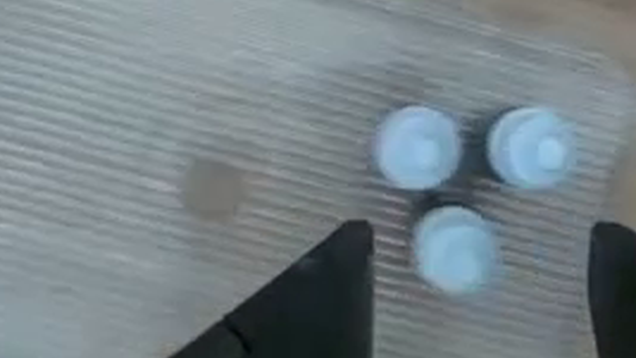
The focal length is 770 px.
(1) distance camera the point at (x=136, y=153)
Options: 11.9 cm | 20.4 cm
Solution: 20.4 cm
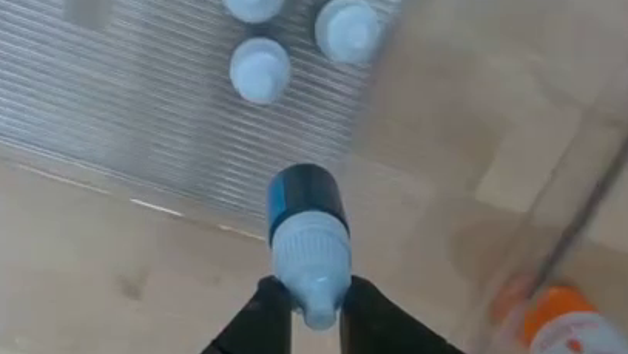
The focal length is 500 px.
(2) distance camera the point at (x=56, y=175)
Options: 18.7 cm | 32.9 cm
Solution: 18.7 cm
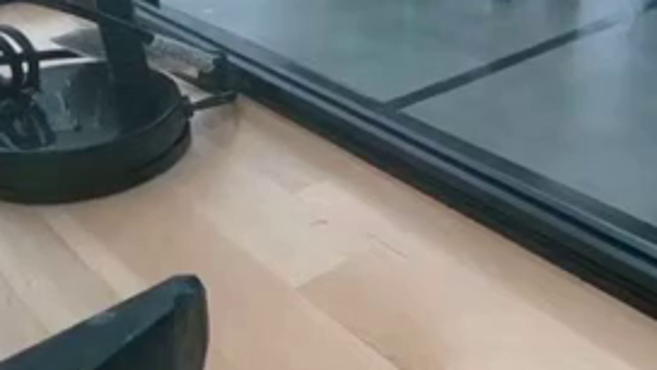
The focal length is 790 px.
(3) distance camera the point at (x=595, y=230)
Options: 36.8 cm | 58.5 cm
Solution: 36.8 cm
